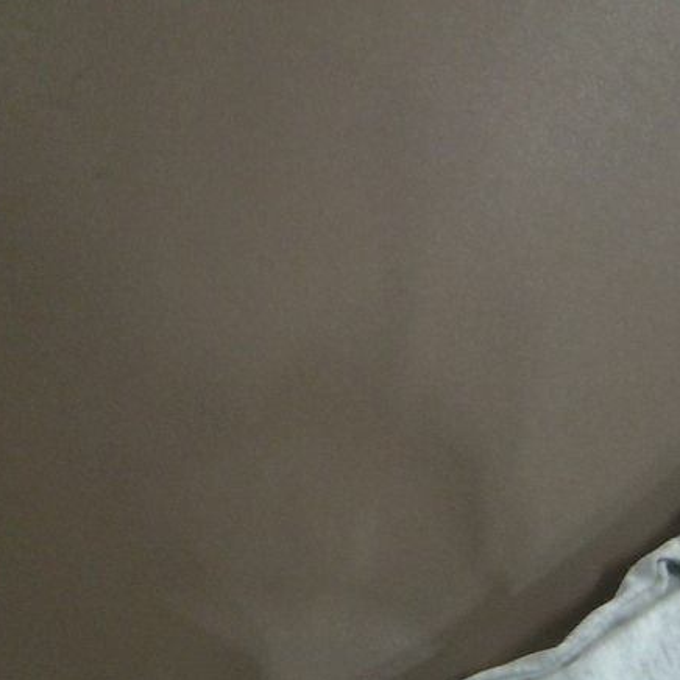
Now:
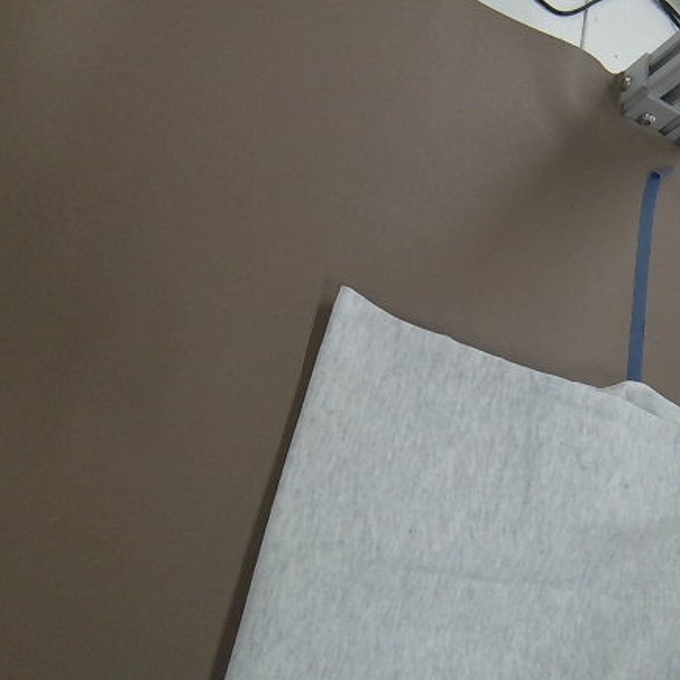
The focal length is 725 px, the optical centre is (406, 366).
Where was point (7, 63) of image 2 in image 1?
out of view
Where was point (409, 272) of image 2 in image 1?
out of view
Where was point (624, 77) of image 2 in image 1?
out of view
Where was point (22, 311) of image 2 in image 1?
out of view
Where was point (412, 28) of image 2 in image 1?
out of view
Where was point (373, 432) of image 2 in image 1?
out of view
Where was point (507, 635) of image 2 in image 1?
out of view
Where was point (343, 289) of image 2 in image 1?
out of view
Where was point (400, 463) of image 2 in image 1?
out of view
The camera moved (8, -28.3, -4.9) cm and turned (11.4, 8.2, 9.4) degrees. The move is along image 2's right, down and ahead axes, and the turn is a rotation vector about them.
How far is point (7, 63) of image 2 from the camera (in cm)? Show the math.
Same point in image 1: out of view, so can't triangulate
Estimated depth ≈ 30.0 cm
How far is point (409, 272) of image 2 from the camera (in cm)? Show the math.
Same point in image 1: out of view, so can't triangulate
Estimated depth ≈ 36.1 cm
